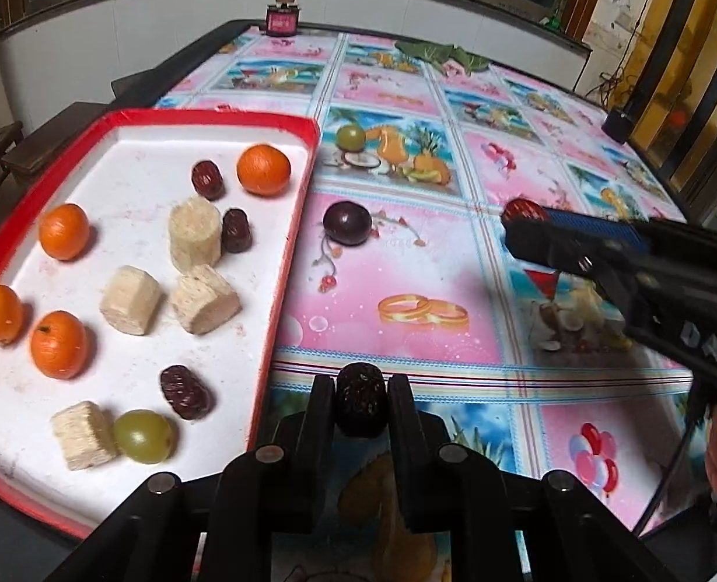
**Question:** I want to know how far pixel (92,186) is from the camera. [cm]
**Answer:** 22.2 centimeters

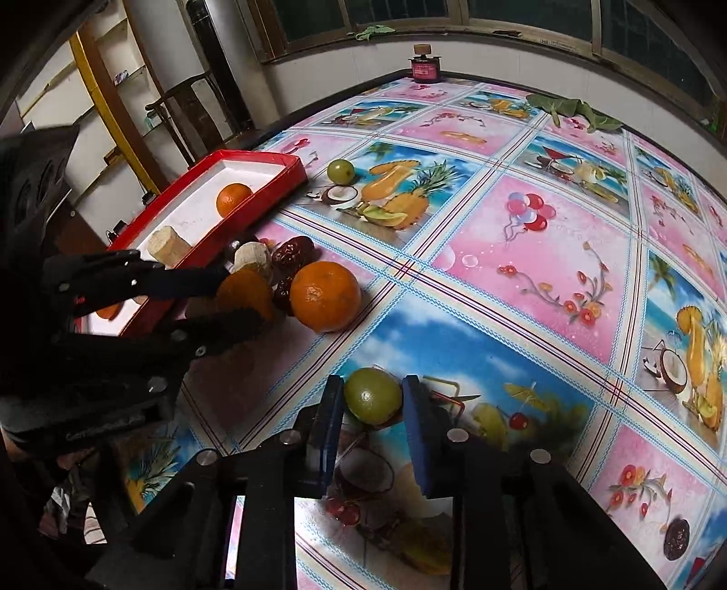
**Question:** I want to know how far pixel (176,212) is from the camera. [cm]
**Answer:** 28.3 centimeters

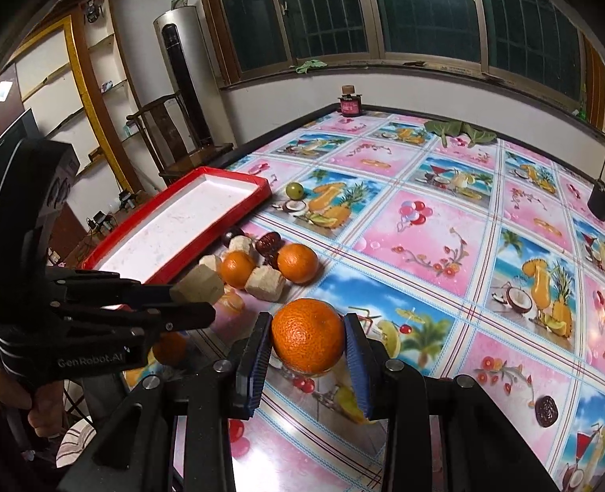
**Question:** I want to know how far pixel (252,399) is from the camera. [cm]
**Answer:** 6.7 centimeters

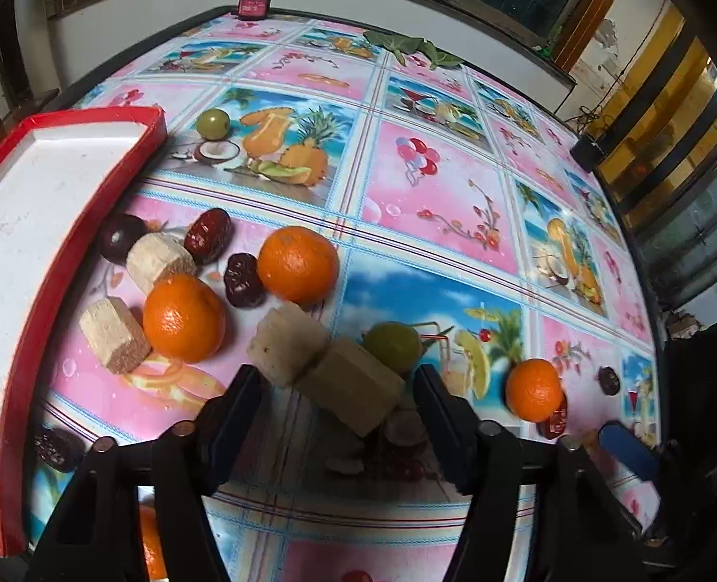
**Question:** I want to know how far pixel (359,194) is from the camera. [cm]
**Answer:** 18.6 centimeters

